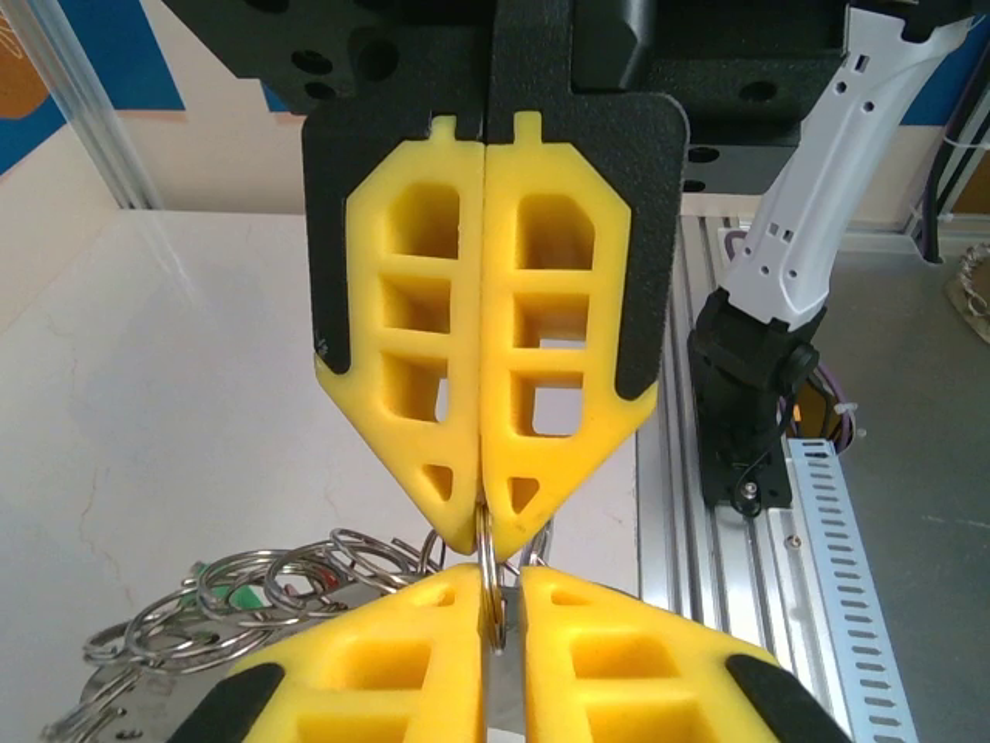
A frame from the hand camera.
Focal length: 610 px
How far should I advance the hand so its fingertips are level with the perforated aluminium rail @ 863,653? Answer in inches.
8.9 inches
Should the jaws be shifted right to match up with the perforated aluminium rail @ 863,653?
yep
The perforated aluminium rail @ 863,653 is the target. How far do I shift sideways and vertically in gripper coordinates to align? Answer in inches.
10.0 inches to the right, 11.3 inches down
